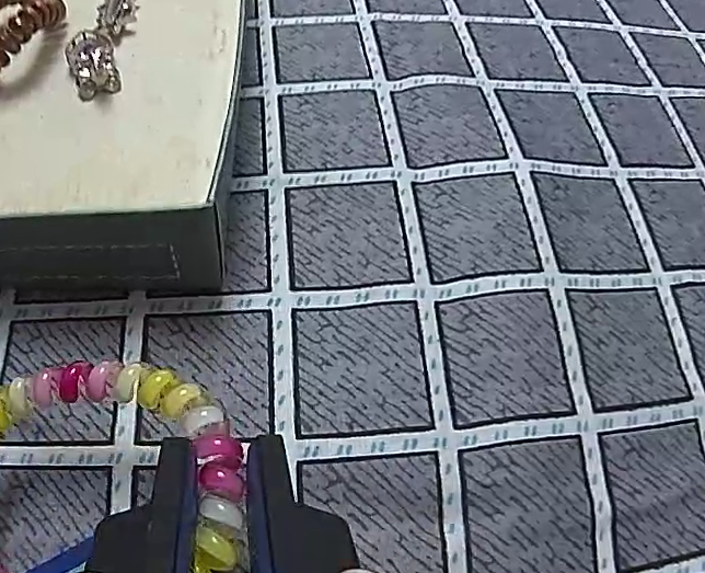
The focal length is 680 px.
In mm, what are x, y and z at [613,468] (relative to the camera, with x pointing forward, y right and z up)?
(162, 70, -46)

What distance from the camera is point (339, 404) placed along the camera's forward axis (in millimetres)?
167

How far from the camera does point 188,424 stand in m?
0.133

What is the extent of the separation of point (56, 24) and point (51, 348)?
14.8 centimetres

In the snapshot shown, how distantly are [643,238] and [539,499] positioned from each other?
9.5cm

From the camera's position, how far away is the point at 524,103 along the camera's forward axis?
0.235 metres

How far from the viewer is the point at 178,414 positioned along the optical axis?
134mm

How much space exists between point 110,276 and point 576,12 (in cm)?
23.0

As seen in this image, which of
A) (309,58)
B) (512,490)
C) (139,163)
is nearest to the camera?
(512,490)

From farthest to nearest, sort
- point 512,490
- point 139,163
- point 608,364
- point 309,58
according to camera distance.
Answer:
point 309,58, point 139,163, point 608,364, point 512,490

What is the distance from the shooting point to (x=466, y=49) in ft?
0.820

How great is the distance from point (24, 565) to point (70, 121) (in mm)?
148

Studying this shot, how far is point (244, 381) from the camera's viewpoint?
0.168 m

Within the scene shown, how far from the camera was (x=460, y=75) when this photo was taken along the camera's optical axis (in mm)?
239

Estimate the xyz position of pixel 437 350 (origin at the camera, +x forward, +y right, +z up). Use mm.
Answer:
(178, 23, -17)

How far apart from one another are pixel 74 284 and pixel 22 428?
43mm

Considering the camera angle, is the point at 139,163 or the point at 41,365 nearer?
the point at 41,365

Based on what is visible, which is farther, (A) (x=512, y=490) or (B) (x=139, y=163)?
(B) (x=139, y=163)

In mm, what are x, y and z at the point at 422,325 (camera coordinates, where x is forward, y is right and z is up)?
(181, 19, -11)

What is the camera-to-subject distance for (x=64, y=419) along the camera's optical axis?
0.514 feet

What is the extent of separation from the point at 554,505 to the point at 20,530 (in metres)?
0.131

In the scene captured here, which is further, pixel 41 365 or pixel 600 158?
pixel 600 158

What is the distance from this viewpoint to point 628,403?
0.566 feet
